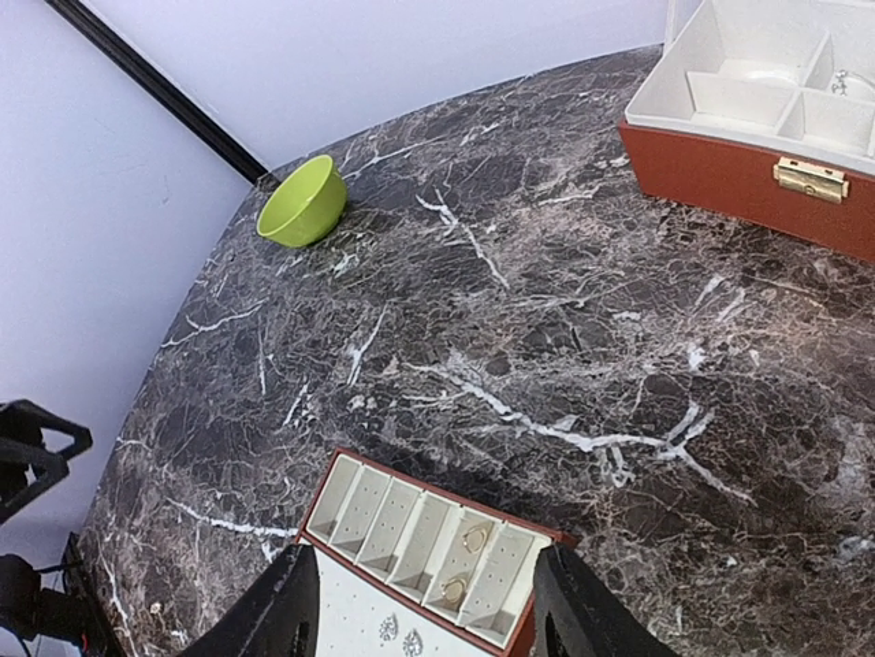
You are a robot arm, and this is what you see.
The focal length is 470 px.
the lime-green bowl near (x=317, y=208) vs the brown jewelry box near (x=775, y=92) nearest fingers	the brown jewelry box
